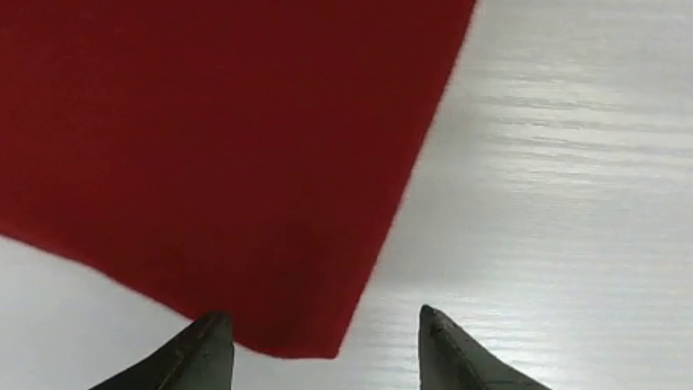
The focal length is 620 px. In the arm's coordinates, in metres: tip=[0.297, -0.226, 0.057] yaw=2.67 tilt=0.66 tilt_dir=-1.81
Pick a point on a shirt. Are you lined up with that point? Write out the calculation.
Shirt: at (124, 76)
Going straight down, the gripper lands at: (345, 284)
Offset right in the picture ≈ -0.062 m
Offset up in the picture ≈ 0.060 m
Picture right, in the arm's axes = (cos(yaw), sin(yaw)) = (cos(2.67), sin(2.67)) = (-0.891, 0.454)
Picture up, in the arm's axes = (-sin(yaw), cos(yaw)) = (-0.454, -0.891)
Move = offset right × picture right + offset up × picture up = -0.062 × (-0.891, 0.454) + 0.060 × (-0.454, -0.891) = (0.028, -0.082) m
New position = tip + move = (0.297, -0.226) + (0.028, -0.082) = (0.325, -0.308) m
Distance to move = √(0.028² + (-0.082)²) = 0.087 m
Lined up (within 0.02 m)? 0.087 ≥ 0.02, so no
